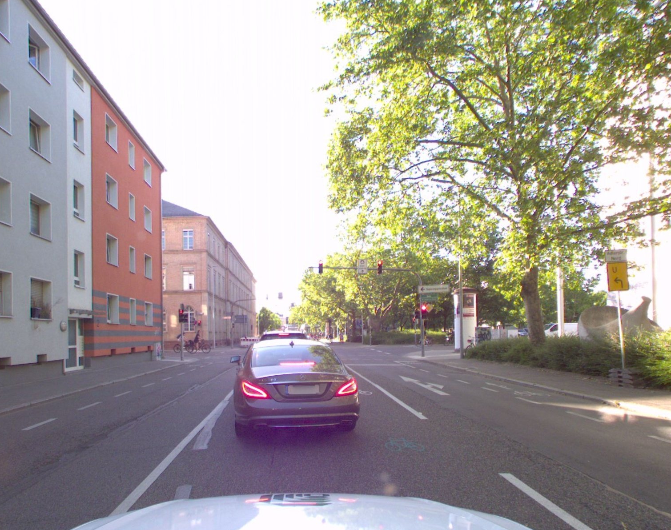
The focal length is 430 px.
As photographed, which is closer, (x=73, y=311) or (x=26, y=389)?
(x=26, y=389)

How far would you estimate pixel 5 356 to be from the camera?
11406 mm

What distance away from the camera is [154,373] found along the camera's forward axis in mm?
17567

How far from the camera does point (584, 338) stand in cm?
1480

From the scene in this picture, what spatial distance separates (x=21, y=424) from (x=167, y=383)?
623 centimetres

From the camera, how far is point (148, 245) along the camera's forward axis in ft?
81.1

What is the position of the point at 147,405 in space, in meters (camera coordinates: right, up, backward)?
(-4.29, -3.11, -9.00)

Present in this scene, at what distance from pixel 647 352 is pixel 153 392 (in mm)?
12899

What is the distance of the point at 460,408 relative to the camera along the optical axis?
871cm

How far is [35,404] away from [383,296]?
46.5 meters

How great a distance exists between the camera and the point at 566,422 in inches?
292

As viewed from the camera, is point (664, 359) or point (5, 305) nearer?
point (664, 359)

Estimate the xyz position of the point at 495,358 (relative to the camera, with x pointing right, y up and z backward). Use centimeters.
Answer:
(691, -416, -1956)

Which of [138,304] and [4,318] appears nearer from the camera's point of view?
[4,318]

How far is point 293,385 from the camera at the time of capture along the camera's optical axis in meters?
5.62

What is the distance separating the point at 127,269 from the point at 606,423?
67.9 feet

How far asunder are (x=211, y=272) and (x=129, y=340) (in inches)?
1026

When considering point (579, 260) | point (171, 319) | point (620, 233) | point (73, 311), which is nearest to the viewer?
point (73, 311)

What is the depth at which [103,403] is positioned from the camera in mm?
9377

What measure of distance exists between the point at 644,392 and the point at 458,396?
4.07m

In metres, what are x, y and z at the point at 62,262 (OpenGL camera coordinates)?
(-10.11, 0.10, -14.99)

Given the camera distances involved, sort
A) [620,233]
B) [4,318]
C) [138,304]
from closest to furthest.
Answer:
[4,318]
[620,233]
[138,304]

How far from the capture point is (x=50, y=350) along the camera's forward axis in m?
13.7
